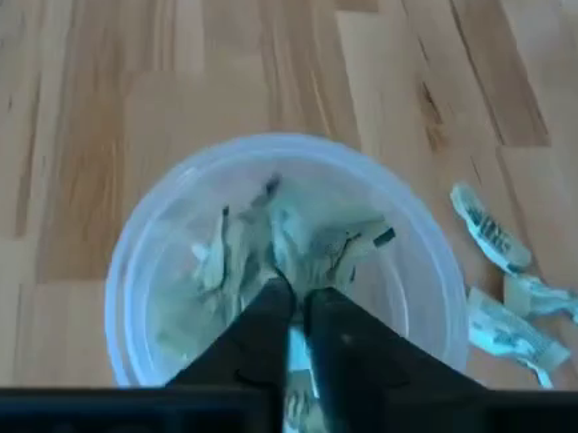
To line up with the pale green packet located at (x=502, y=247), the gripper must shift right.
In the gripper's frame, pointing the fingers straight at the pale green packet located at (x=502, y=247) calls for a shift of 12.1cm to the right and 3.5cm down.
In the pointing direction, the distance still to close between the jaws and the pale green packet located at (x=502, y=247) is 12.3cm.
